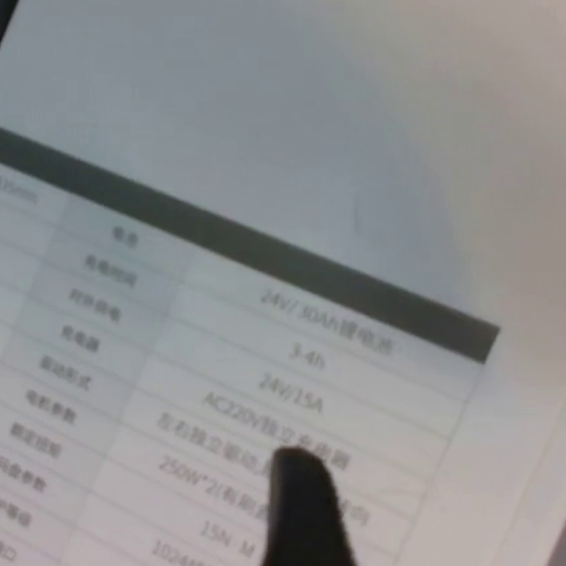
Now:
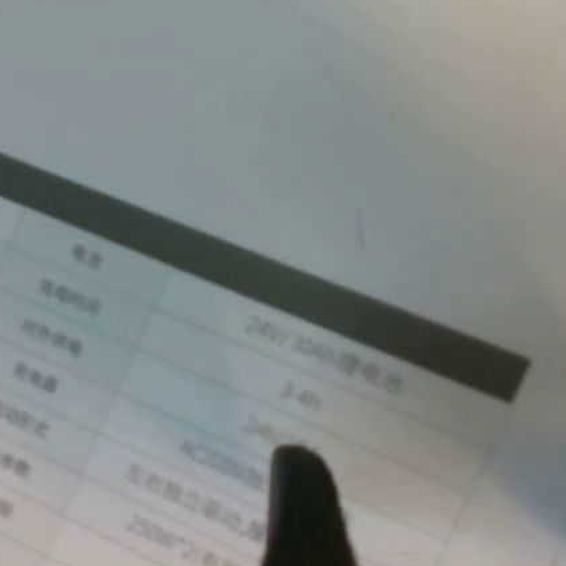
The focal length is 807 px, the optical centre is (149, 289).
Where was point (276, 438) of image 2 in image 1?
[284, 396]
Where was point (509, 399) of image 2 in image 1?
[482, 360]
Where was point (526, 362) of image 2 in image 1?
[497, 329]
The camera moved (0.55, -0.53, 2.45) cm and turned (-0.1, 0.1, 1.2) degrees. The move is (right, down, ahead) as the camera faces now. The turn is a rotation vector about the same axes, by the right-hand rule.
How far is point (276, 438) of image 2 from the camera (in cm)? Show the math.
In image 1: (284, 396)
Lens distortion: small
Corrected for the turn = (284, 396) rotated by (0.1, -0.1, -1.2) degrees = (285, 392)
Disparity in y = 392 − 438 = -46 px
Pixels from centre = 392 − 289 = 103 px
Depth = (focal length × move down − pixels from centre × move ahead) / disparity = (807 × (-0.53) − 103 × 2.45) / (-46) = (-427.71 − 252.35) / (-46) = -680.06 / (-46) = 14.8 cm
